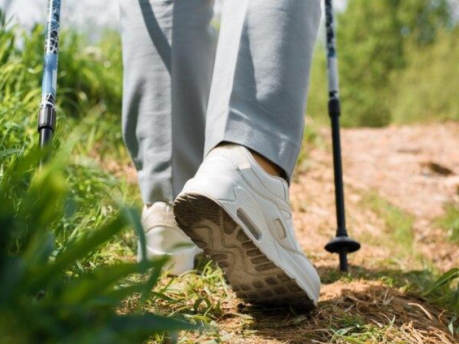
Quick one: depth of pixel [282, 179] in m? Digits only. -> 1.26
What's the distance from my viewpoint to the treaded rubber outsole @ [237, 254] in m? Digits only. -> 1.20
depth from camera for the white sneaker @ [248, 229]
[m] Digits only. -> 1.18
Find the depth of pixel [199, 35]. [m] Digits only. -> 1.46
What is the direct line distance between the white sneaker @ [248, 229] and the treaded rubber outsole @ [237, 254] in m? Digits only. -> 0.04
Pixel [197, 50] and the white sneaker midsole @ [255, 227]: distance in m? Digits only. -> 0.37
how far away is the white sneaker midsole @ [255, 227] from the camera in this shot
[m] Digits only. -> 1.19
